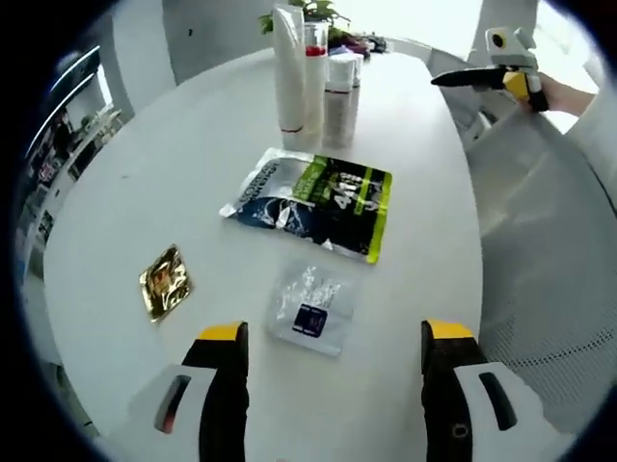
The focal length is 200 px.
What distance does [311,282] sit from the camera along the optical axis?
0.161 metres

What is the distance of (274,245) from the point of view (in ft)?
0.576

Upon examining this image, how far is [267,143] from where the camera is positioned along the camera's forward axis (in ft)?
0.829

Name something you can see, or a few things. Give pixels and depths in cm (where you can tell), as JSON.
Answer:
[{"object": "red collar", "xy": [313, 54]}, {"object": "tall white tube", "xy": [287, 66], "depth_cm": 14.2}, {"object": "small clear sachet", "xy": [310, 308]}, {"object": "shorter white bottle", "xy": [341, 87], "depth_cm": 17.1}, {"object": "white tabletop", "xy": [144, 182]}, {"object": "gold foil packet", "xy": [164, 282], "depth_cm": 14.9}]

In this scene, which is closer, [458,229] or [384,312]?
[384,312]

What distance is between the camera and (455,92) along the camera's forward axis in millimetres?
902

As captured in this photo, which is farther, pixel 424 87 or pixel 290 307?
pixel 424 87

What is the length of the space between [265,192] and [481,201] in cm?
28.5

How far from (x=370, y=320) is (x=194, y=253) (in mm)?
172

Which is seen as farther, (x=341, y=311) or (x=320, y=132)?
(x=320, y=132)

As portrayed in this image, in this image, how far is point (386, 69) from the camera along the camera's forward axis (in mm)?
560

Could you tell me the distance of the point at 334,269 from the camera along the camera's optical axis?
0.167 meters

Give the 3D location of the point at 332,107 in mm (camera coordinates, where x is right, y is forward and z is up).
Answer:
(4, 191, 143)

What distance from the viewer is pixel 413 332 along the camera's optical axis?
14.2cm

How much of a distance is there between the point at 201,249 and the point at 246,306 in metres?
0.076

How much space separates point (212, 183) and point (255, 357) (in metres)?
0.199

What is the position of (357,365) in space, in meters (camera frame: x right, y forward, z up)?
(0.021, 0.129, -0.095)

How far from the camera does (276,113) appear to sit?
0.304 meters
